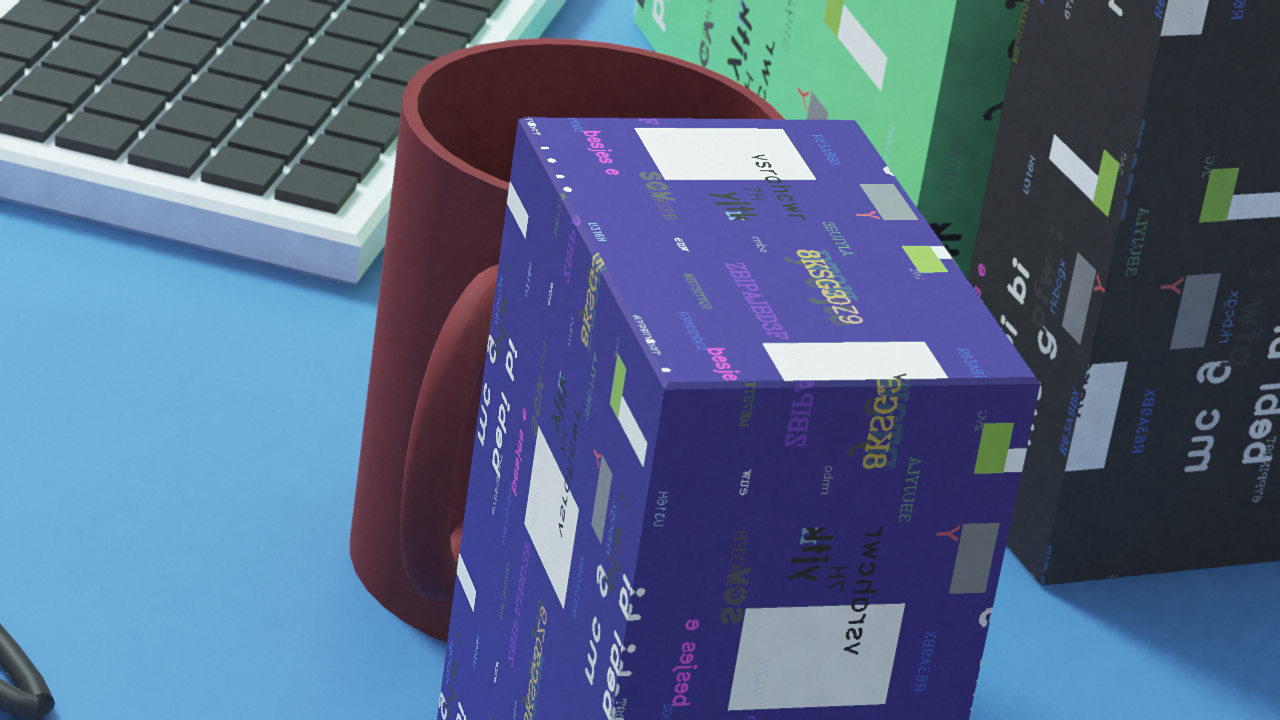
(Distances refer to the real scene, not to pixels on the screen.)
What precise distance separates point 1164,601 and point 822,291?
28.1 centimetres

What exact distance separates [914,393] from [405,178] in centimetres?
22.1

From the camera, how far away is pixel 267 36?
3.395 ft

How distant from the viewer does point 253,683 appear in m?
0.800

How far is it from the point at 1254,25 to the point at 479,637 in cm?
23.5

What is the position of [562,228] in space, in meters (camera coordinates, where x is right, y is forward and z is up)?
(-0.013, 0.636, 0.021)

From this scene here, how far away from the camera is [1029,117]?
2.837 feet

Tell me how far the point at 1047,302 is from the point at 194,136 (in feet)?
0.771

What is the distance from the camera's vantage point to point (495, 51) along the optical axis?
2.726 feet

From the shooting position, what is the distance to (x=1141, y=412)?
861 mm

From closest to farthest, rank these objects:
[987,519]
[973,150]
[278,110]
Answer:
[987,519], [973,150], [278,110]

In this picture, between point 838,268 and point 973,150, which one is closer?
point 838,268

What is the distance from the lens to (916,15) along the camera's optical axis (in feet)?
3.040

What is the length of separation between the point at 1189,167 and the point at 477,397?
161 millimetres

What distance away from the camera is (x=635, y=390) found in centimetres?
59.9

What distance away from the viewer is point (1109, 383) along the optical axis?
2.800ft

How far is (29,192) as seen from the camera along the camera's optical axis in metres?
0.964

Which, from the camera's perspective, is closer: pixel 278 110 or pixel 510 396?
pixel 510 396

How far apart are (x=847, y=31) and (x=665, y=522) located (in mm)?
387

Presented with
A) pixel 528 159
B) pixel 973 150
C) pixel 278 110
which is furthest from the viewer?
pixel 278 110

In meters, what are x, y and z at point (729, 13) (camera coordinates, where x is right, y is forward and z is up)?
(0.024, 1.045, 0.092)

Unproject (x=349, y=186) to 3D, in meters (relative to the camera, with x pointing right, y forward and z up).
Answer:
(-0.071, 0.964, 0.042)
